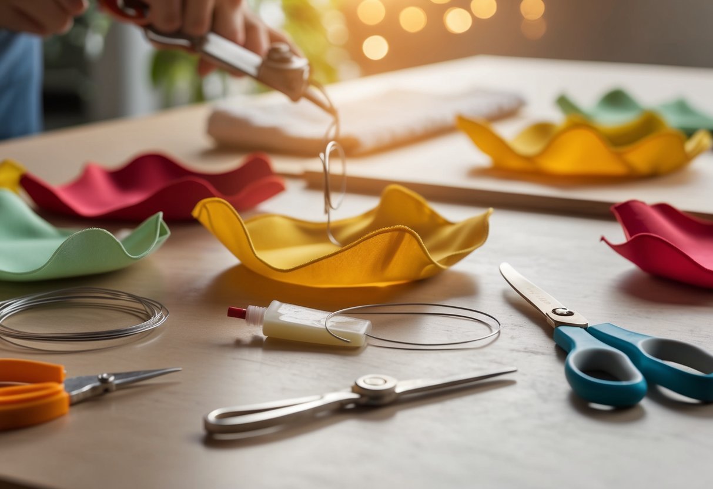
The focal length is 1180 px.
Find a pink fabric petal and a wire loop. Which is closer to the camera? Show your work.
Pink fabric petal: pixel (154, 190), depth ≈ 80.9 cm
Wire loop: pixel (415, 344), depth ≈ 56.0 cm
Comparison: 56.0 < 80.9
Answer: wire loop
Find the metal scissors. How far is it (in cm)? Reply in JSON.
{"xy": [330, 401], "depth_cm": 49.7}
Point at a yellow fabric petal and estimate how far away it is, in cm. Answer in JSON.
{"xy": [364, 238], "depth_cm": 58.8}
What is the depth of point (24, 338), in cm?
55.7
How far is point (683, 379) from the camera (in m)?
0.512
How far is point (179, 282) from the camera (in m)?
0.641
